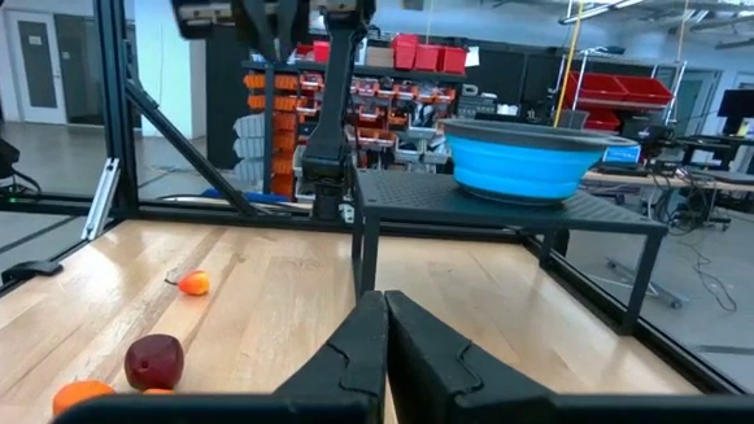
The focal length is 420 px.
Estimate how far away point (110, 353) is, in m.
0.411
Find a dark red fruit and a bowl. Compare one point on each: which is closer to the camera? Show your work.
Dark red fruit: at (155, 352), depth ≈ 35.2 cm
Bowl: at (522, 162), depth ≈ 47.3 cm
Comparison: 35.2 < 47.3
Closer: dark red fruit
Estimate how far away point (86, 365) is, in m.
0.391
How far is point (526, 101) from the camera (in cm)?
466.3
